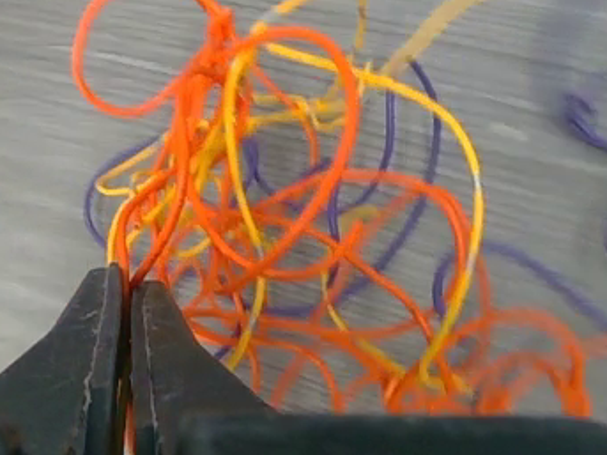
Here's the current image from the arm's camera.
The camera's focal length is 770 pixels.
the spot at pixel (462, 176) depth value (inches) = 9.1
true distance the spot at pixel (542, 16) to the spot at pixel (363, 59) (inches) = 2.0
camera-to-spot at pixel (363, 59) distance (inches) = 9.5
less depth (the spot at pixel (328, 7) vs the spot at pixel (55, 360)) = spot at pixel (55, 360)
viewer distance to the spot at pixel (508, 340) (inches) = 8.7
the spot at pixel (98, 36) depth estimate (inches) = 9.9
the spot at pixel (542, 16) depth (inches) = 9.4
